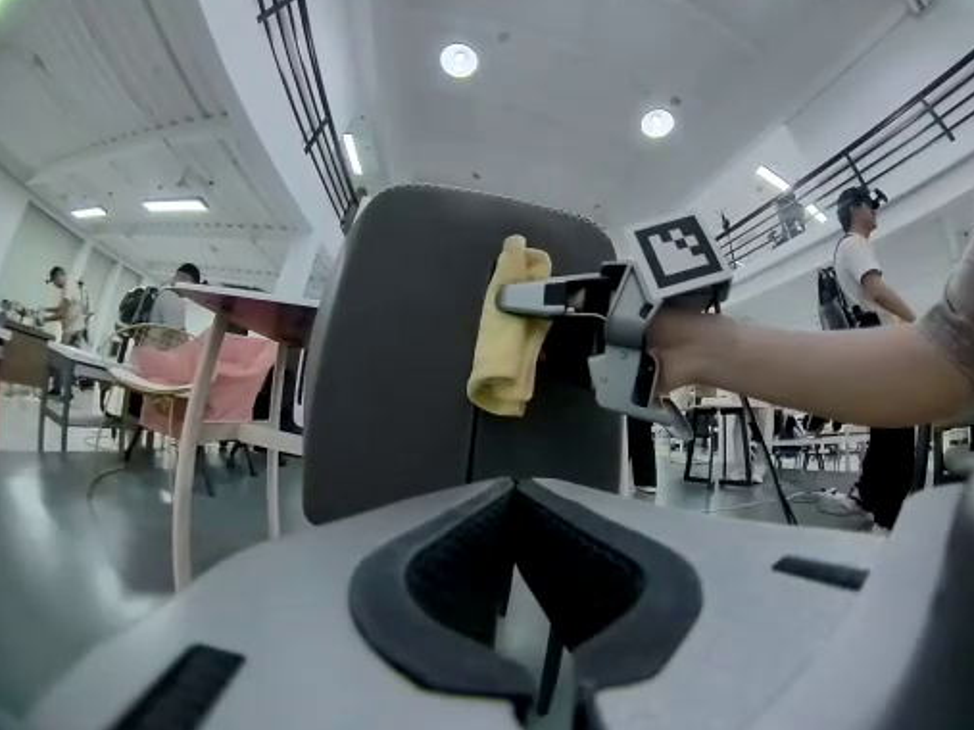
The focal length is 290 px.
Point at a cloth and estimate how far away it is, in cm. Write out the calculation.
Pixel: (510, 340)
Endpoints: (481, 319), (547, 335)
Span in the image = sqrt((547 - 481)^2 + (335 - 319)^2) = 68 px
Physical span: about 6.1 cm
Distance from the camera = focal length * physical span / span in the image = 290 * 6.1 / 68 = 26.0 cm
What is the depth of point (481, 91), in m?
4.334
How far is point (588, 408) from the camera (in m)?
0.323
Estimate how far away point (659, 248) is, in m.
0.186
